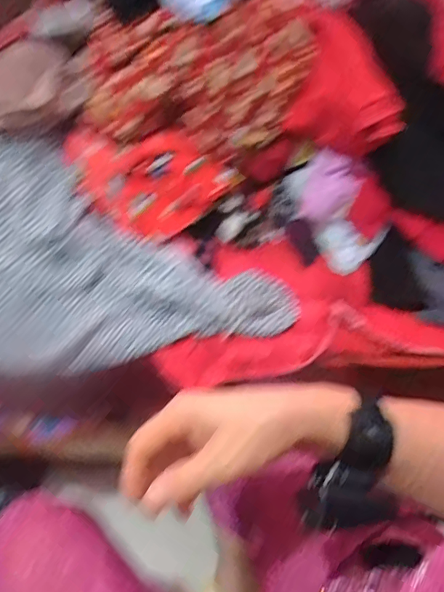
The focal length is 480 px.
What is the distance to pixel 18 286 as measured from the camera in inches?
20.82

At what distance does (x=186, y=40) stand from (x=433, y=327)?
0.45 m

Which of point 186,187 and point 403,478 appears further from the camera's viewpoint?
point 186,187

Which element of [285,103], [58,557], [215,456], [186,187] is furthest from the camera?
[186,187]

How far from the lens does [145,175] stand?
0.61 metres

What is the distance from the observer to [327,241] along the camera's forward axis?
62.4 centimetres

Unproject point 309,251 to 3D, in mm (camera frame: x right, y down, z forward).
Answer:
(113, -58, 629)

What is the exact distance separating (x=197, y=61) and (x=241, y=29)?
2.44 inches

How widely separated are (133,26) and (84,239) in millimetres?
292

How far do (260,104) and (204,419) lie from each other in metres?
0.39

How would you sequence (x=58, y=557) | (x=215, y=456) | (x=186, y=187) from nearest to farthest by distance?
1. (x=215, y=456)
2. (x=58, y=557)
3. (x=186, y=187)

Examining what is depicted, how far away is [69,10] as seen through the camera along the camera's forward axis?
2.048 ft

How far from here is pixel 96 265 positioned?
561 mm

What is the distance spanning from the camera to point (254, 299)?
0.58m

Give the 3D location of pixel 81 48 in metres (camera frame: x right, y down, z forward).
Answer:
(-0.189, -0.333, 0.642)

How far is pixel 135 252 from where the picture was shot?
1.851ft

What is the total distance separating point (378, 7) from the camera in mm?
687

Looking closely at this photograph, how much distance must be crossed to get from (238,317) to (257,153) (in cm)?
19.8

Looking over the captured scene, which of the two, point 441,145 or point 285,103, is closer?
point 285,103

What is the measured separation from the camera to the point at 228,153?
59.5 centimetres

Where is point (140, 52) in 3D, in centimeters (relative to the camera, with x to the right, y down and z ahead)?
(-9.9, -29.6, 58.2)

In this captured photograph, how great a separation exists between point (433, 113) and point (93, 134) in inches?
18.81

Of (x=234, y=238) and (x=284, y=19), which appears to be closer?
(x=284, y=19)
